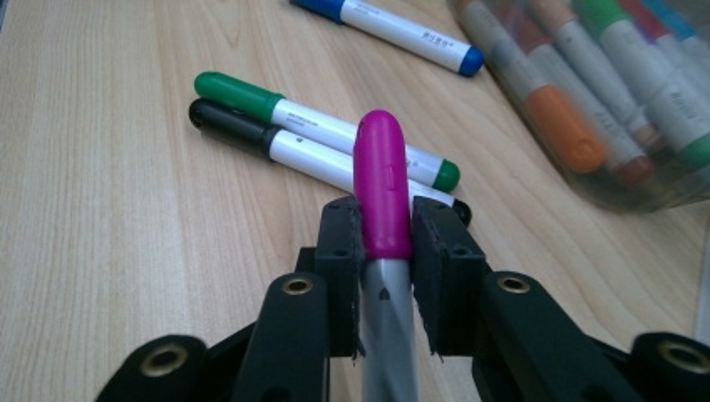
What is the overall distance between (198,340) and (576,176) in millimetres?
172

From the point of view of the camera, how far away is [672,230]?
163mm

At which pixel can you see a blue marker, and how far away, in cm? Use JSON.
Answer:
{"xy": [394, 29], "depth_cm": 21.2}

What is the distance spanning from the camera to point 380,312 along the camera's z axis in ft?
0.282

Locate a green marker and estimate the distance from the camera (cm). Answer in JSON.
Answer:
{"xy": [324, 126], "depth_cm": 16.6}

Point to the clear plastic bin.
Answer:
(586, 183)

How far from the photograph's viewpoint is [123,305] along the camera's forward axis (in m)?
0.133

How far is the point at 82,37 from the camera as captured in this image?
8.29 inches

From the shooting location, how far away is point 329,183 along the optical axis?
16.6 centimetres

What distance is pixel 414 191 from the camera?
6.07 inches

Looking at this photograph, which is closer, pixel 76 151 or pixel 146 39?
pixel 76 151

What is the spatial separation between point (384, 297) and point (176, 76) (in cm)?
17.7

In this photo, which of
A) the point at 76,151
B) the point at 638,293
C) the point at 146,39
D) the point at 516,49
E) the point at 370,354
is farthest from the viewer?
the point at 146,39

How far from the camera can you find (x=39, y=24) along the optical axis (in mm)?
214

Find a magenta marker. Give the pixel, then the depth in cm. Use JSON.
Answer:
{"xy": [382, 190], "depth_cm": 10.1}

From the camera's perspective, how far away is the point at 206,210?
0.156m

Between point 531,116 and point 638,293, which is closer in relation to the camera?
point 638,293

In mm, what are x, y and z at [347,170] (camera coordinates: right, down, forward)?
(-3, -13, 156)

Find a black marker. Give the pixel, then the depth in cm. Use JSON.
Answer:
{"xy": [285, 149], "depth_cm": 15.9}

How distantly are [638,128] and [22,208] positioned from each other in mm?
257

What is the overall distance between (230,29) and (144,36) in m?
0.049

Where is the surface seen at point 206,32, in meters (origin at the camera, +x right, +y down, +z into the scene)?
(-0.089, -0.102, 0.219)

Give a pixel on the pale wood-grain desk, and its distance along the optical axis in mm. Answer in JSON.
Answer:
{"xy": [109, 168], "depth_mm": 164}
